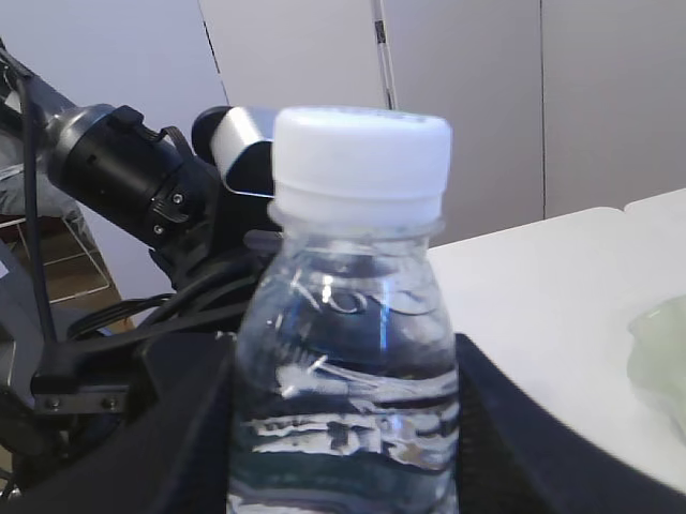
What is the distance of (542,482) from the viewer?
0.07 metres

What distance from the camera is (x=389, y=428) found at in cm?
8.9

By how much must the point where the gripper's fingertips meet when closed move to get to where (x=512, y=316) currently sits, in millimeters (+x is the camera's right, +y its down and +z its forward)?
(210, 73, 536)

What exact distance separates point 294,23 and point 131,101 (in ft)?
1.42

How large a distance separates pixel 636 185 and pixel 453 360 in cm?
143.5

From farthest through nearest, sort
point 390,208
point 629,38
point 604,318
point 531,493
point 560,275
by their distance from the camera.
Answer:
1. point 629,38
2. point 560,275
3. point 604,318
4. point 390,208
5. point 531,493

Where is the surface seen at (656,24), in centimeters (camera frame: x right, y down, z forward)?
(67.4, -46.2, 114.8)

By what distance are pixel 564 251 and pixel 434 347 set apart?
0.73 metres

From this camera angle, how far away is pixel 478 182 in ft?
4.79

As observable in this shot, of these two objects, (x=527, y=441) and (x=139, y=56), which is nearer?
(x=527, y=441)

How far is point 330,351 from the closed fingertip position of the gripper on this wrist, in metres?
0.03

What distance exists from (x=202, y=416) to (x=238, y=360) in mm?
18

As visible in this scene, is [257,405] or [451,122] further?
[451,122]

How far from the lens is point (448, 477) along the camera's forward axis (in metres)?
0.09

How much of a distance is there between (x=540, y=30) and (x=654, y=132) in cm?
37.0

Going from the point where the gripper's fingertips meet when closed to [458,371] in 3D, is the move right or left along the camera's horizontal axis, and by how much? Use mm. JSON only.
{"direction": "right", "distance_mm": 22}

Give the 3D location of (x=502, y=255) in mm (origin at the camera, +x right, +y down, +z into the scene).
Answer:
(234, 27, 787)

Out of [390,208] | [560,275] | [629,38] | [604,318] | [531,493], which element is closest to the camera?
[531,493]

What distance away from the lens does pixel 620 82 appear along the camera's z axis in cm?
127.1

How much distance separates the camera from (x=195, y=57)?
1256 millimetres

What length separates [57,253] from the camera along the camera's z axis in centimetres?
328.0

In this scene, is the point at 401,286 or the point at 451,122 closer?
the point at 401,286

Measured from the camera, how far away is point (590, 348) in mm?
582

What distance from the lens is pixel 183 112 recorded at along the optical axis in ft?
4.28

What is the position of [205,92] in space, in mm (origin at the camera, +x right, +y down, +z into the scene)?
(-343, -354, 1294)

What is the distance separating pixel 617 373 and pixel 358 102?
917 mm

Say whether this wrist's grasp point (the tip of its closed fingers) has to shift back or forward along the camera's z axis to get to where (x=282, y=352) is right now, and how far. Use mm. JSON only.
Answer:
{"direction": "back", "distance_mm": 29}
